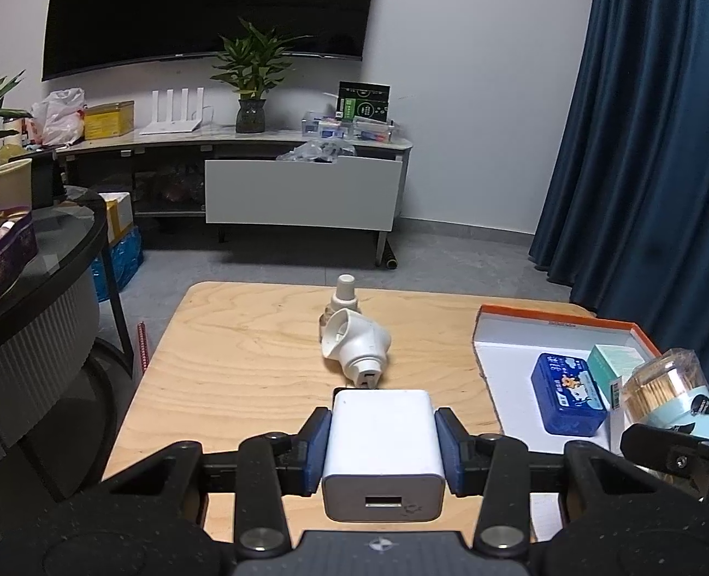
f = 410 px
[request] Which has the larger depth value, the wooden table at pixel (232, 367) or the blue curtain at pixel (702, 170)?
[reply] blue curtain
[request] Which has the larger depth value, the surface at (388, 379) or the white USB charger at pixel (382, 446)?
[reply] surface at (388, 379)
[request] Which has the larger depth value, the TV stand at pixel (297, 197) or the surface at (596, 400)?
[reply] TV stand at pixel (297, 197)
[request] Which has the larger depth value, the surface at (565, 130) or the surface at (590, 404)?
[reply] surface at (565, 130)
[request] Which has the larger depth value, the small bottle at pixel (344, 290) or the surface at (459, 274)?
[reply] surface at (459, 274)
